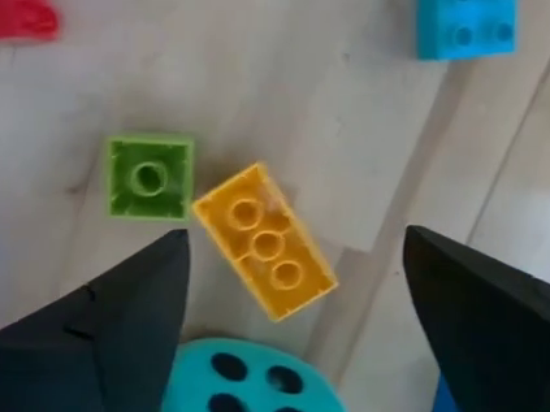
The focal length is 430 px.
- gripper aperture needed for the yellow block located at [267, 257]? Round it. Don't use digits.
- three centimetres
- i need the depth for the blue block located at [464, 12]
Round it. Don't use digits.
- sixteen centimetres
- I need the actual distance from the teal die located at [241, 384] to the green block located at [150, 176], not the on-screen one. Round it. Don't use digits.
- nine centimetres
